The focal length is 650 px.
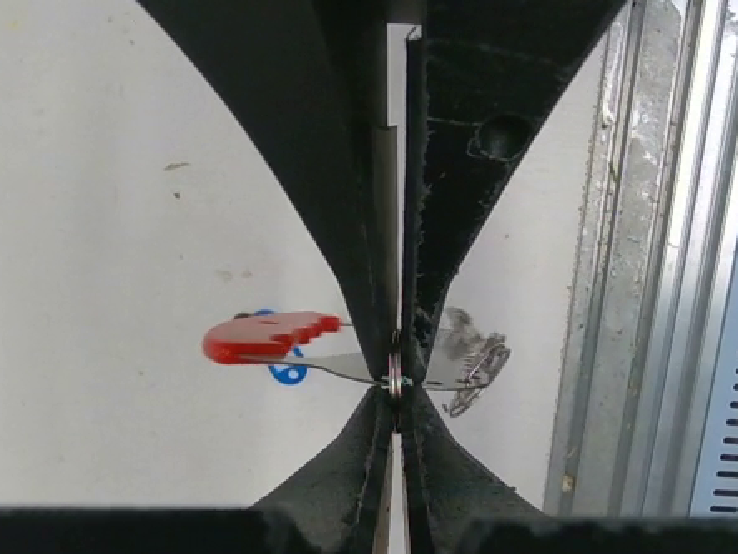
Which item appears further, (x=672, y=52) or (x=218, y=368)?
(x=218, y=368)

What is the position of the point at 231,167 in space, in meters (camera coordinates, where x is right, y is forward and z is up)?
(-0.077, 0.379, 0.062)

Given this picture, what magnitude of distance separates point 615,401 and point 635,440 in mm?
27

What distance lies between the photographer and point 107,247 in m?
0.393

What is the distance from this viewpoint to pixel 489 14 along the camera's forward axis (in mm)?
67

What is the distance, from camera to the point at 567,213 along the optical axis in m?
0.364

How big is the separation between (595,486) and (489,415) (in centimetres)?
8.1

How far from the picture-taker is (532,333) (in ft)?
1.228

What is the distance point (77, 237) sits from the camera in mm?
394

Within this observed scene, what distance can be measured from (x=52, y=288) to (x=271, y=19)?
37.6cm

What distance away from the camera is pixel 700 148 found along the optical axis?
35.3 centimetres

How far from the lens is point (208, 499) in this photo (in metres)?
0.409

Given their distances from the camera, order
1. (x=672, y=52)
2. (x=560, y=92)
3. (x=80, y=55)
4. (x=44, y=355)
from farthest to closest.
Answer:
(x=44, y=355), (x=80, y=55), (x=672, y=52), (x=560, y=92)

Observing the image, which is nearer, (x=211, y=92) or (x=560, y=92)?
(x=560, y=92)

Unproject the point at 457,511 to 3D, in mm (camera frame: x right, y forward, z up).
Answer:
(11, 75, -28)

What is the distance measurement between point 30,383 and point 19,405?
0.017 meters

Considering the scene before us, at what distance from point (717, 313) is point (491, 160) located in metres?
0.328

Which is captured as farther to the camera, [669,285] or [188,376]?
[188,376]

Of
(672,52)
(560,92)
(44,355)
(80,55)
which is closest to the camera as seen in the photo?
(560,92)

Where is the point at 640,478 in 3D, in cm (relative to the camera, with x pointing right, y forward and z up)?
(16.6, 38.1, -12.2)

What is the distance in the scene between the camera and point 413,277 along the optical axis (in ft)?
0.391

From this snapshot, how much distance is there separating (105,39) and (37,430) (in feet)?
0.788

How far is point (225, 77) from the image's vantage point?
82 millimetres
